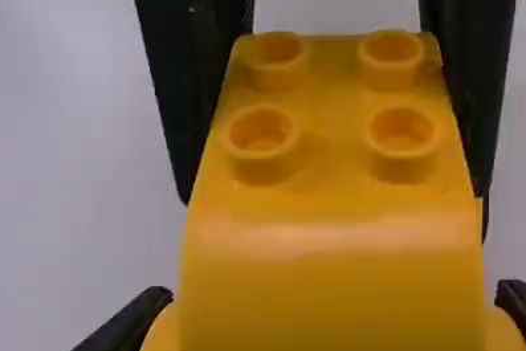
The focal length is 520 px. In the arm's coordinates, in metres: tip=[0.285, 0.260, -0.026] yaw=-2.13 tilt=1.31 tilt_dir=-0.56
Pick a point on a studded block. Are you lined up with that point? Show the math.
Studded block: pixel (331, 228)
Spot straight below the gripper: (340, 313)
Gap right in the image ~ -0.001 m
Gap up in the image ~ -0.013 m (as if seen from straight overhead; perspective puts the point's pixel above the landing spot)
Image right, in the arm's axes = (cos(yaw), sin(yaw)) = (cos(-2.13), sin(-2.13)) = (-0.531, -0.848)
Image up, in the arm's axes = (-sin(yaw), cos(yaw)) = (0.848, -0.531)
Move = gap right * image right + gap up * image up = -0.001 * (-0.531, -0.848) + (-0.013) * (0.848, -0.531) = (-0.010, 0.008) m
Goal = tip + move = (0.285, 0.260) + (-0.010, 0.008) = (0.275, 0.268) m
Length of the move = sqrt((-0.010)**2 + 0.008**2) = 0.013 m
Lined up (within 0.02 m)? 0.013 < 0.02, so yes
